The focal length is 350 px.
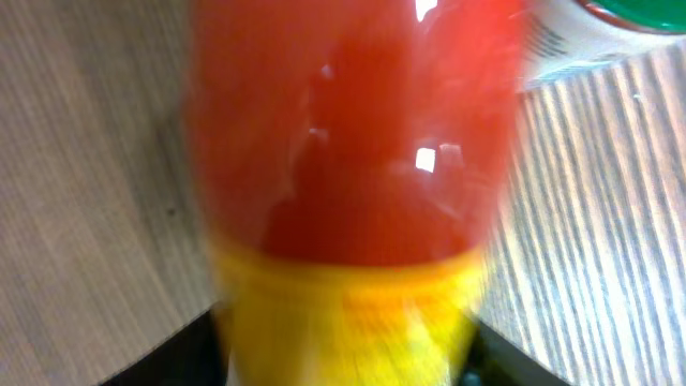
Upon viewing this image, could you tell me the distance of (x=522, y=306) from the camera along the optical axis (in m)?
0.132

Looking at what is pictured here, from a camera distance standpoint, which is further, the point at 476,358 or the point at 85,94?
the point at 85,94

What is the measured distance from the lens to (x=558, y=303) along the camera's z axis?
132 millimetres

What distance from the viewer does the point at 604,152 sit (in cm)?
12.7

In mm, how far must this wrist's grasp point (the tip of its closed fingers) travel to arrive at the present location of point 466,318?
33

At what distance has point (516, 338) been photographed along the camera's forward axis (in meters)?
0.133

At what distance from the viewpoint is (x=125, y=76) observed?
11.7 centimetres

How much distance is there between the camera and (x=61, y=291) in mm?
122

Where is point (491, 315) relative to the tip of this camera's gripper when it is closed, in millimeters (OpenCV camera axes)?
(58, 12, 37)

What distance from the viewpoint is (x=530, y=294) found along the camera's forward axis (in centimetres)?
13.1

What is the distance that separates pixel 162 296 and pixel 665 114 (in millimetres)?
196

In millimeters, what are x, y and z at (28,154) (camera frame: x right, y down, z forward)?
(-106, -13, 117)

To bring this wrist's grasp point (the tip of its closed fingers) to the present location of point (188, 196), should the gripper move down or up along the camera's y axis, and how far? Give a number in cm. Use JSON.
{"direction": "up", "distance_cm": 3.3}

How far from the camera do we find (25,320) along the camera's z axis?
0.122 metres

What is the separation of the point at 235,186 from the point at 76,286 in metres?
0.068

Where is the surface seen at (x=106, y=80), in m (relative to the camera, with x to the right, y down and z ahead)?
(-0.079, -0.038, 0.116)

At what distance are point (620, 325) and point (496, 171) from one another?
0.263 ft

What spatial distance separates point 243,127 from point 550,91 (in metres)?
0.109

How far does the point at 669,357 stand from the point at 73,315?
22.7 cm

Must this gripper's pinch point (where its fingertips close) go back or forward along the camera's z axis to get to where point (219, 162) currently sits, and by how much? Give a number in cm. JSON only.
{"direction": "forward", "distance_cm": 2.5}

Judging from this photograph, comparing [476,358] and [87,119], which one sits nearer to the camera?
[476,358]

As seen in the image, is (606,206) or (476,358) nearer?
(476,358)

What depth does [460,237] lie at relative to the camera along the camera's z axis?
0.415 feet

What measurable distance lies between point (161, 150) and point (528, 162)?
0.430ft

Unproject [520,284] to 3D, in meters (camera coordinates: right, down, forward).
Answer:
(0.068, 0.035, 0.131)
